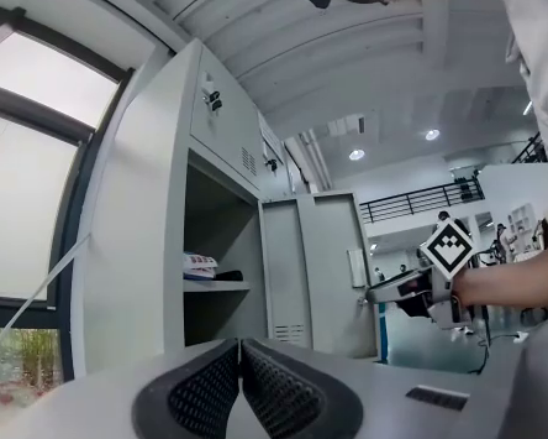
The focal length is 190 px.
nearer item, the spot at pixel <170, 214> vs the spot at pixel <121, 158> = the spot at pixel <170, 214>
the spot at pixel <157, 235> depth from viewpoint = 8 inches
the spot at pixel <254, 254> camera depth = 19 inches
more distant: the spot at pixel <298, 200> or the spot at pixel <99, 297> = the spot at pixel <298, 200>
